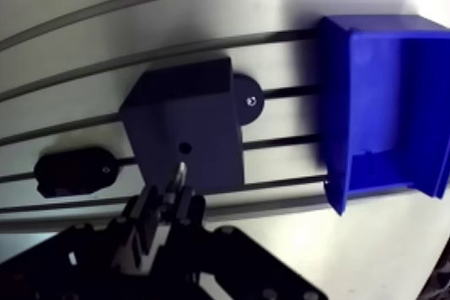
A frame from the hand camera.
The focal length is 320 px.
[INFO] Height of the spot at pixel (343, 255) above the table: 0.0 inches.
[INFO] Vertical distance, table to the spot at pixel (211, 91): 2.5 inches.
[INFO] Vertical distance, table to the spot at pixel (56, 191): 1.1 inches.
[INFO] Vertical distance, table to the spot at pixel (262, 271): 7.4 inches.
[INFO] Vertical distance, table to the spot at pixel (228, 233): 6.5 inches.
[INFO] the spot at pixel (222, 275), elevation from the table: 7.0 inches.
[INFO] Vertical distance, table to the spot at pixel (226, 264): 6.9 inches.
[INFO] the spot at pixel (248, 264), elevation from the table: 7.2 inches.
